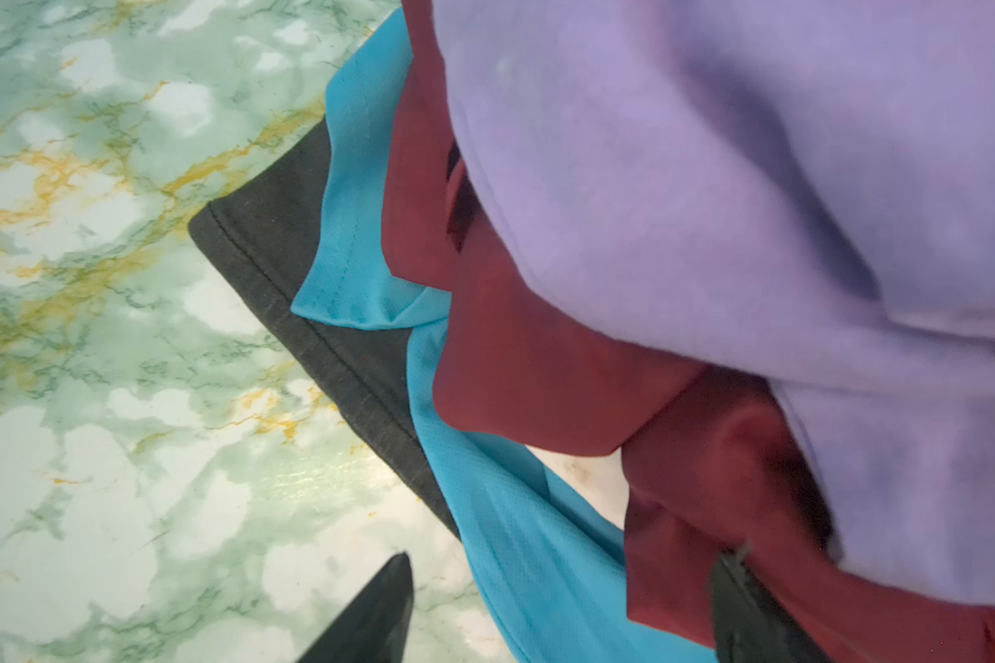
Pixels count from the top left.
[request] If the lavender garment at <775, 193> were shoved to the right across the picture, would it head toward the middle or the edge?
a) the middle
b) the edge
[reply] b
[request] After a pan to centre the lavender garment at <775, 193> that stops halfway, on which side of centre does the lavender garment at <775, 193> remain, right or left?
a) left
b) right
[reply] b
